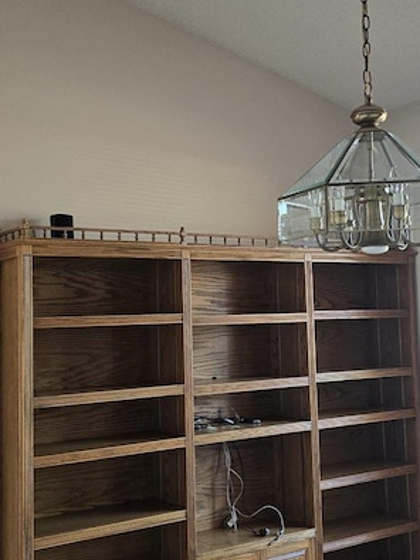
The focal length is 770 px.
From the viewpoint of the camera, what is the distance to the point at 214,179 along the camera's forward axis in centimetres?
361

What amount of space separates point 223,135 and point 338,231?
220 cm

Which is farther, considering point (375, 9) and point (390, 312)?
point (390, 312)

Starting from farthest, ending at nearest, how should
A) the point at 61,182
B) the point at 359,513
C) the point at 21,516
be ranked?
1. the point at 359,513
2. the point at 61,182
3. the point at 21,516

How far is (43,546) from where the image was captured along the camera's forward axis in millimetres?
2719

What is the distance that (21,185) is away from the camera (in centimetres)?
310

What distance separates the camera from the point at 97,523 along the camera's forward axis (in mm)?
2885

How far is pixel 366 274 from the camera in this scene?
3.98 m

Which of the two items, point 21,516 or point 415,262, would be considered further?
point 415,262

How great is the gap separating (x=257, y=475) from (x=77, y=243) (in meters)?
1.48

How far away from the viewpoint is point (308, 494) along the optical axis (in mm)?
3377

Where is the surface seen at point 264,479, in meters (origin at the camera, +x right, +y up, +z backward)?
(0.26, -0.94, -3.61)

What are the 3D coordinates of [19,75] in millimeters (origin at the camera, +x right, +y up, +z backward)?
(-759, 818, -3113)

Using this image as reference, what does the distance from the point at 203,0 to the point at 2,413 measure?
6.06ft

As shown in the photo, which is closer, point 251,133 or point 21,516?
point 21,516

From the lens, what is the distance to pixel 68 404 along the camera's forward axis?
2.88 meters

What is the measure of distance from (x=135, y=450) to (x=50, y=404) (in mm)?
388

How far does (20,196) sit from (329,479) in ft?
5.93

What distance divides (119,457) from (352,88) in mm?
2082

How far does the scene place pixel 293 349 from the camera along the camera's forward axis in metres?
3.47

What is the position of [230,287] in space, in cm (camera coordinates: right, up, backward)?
(10, -3, -358)

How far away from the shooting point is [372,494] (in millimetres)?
3916

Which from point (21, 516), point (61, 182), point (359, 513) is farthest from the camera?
point (359, 513)
